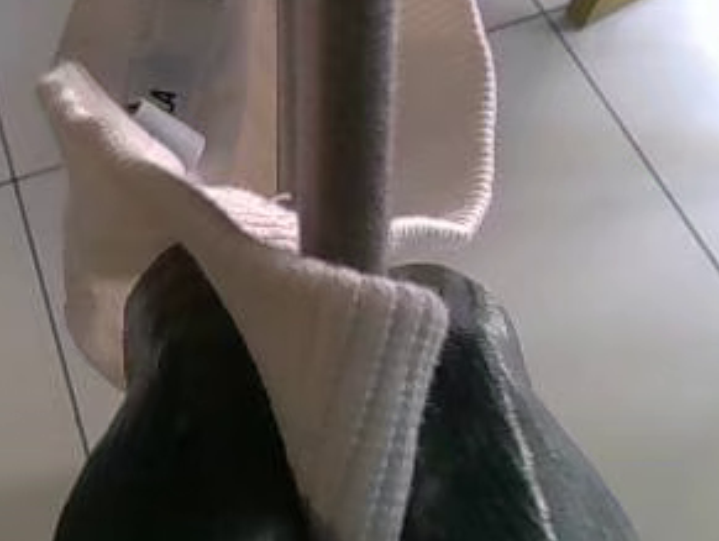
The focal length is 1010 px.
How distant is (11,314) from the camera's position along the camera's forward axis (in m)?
0.842

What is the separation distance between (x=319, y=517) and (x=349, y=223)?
0.057 feet

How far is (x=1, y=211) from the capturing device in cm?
88.3

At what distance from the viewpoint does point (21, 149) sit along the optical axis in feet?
2.995

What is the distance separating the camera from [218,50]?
0.135 meters

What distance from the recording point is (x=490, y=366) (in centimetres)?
6.5

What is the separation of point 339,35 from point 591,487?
31 mm

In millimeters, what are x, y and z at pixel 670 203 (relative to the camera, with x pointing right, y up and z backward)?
(274, 62, -942)

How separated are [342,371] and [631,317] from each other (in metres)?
0.864

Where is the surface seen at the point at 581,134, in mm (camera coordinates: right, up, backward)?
(202, 127, -957)

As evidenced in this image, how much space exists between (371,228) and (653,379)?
84.7 centimetres

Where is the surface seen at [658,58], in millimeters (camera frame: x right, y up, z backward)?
(284, 206, -1001)

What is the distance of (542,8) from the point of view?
101.3 cm

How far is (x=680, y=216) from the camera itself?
0.939m

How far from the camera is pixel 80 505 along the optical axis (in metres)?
0.063

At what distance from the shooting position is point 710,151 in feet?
3.165

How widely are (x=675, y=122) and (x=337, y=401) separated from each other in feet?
3.190
